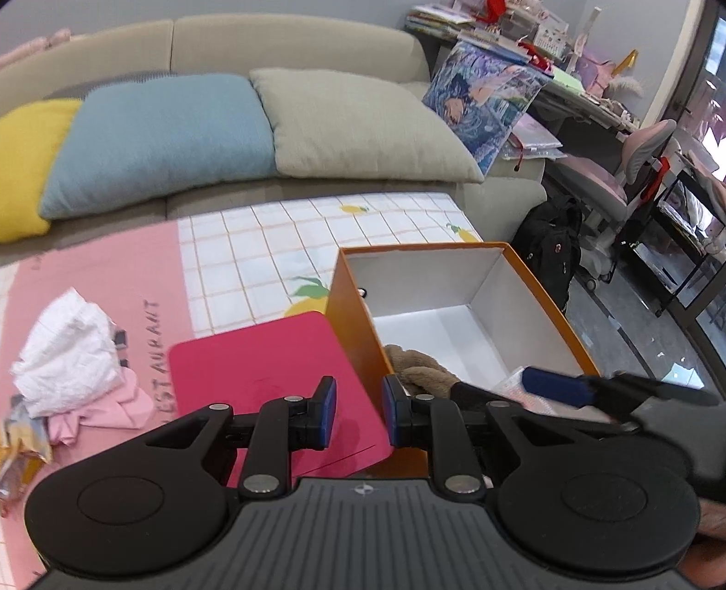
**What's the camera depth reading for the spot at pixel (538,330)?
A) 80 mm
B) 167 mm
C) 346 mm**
C

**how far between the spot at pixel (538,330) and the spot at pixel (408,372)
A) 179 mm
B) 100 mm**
A

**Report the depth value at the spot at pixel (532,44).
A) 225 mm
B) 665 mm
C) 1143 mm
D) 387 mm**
C

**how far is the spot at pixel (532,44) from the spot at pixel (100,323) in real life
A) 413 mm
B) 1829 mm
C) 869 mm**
B

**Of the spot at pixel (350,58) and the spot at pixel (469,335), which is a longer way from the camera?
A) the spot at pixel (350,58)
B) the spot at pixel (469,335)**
A

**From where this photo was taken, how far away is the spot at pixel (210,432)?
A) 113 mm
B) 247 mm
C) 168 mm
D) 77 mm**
D

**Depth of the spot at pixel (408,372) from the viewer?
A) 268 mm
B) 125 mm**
A

